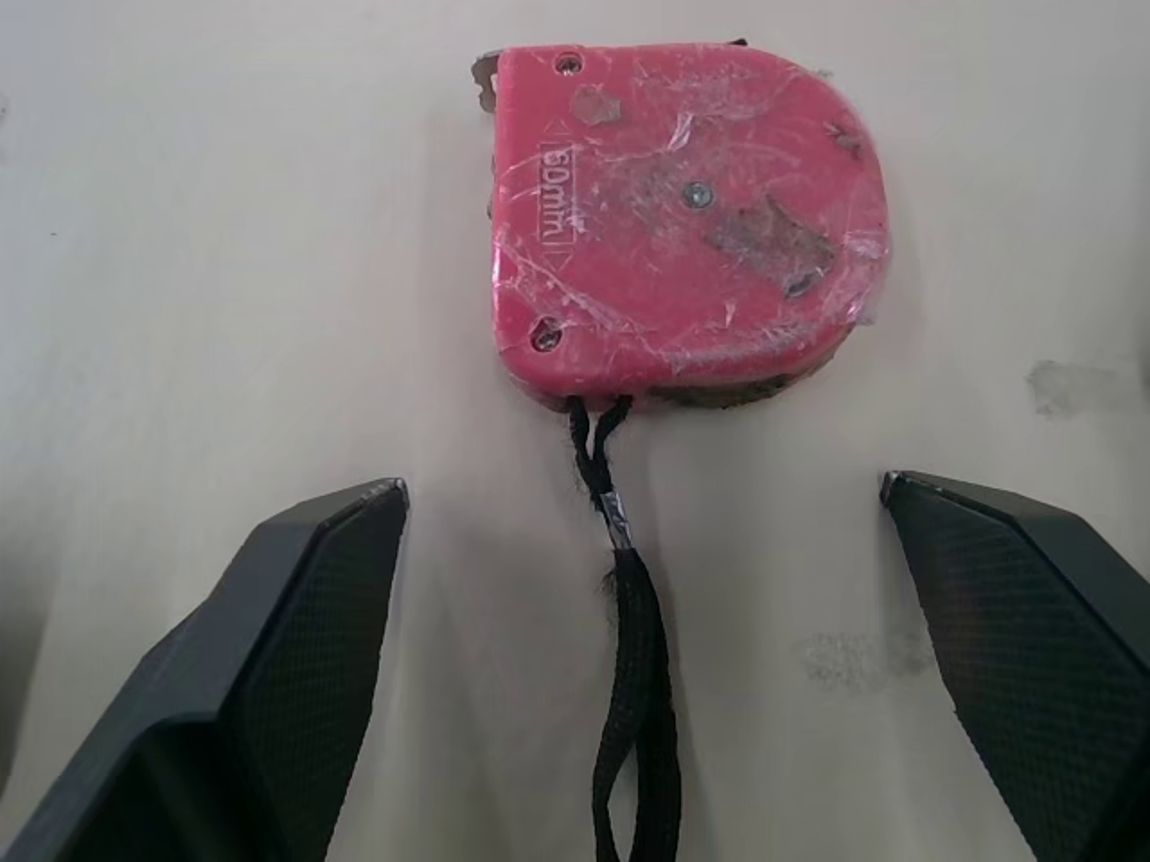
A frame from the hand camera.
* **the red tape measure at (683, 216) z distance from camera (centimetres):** 10.3
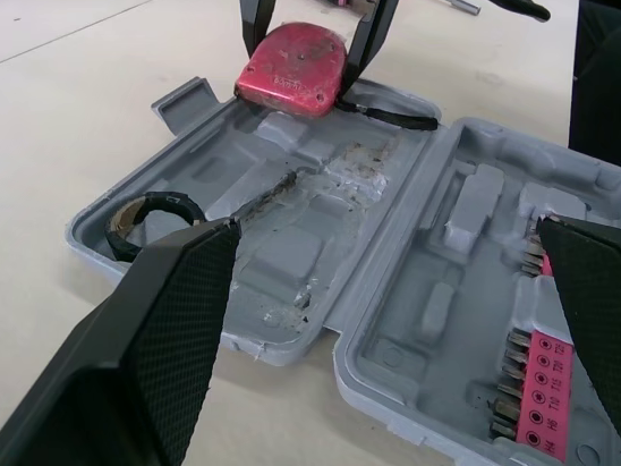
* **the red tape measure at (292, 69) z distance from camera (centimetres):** 26.4
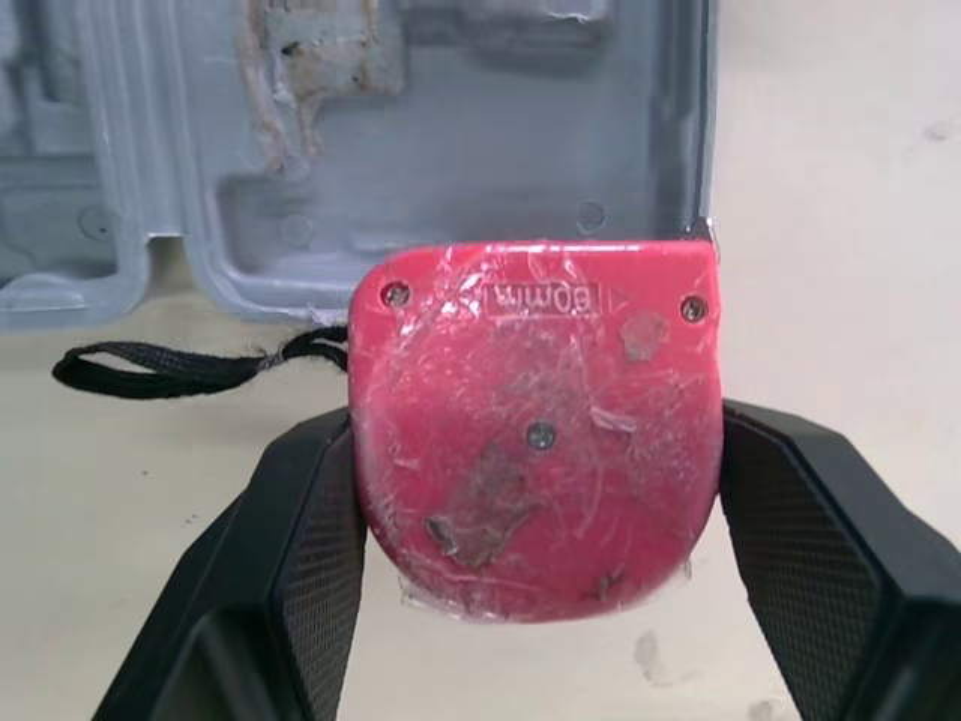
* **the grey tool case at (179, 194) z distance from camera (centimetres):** 12.8
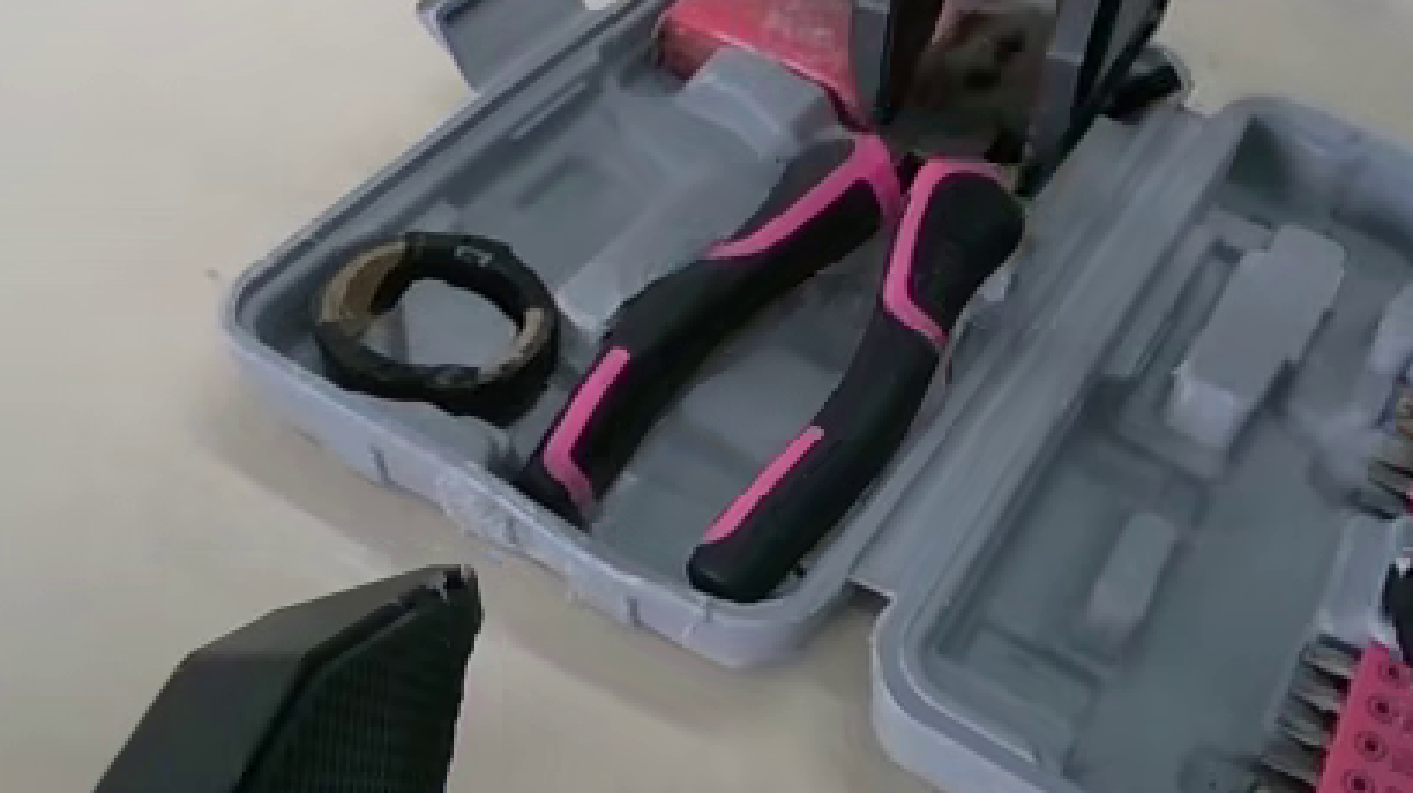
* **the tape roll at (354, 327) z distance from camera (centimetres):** 24.5
